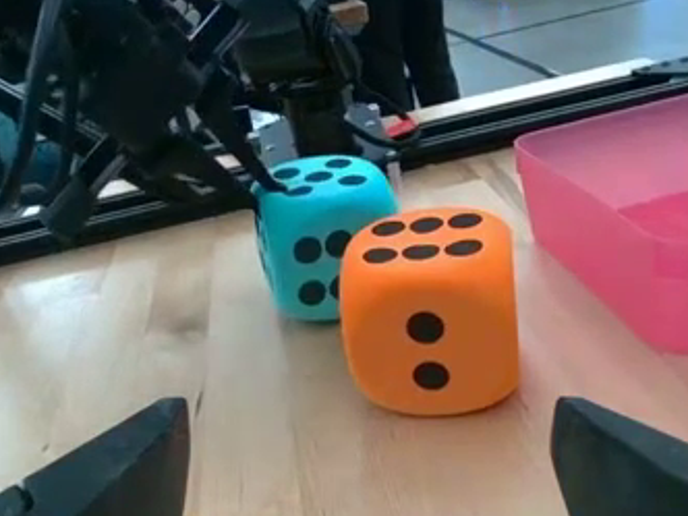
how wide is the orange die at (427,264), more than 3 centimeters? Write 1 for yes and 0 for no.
1
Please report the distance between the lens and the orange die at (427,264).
I'd say 0.299 meters.
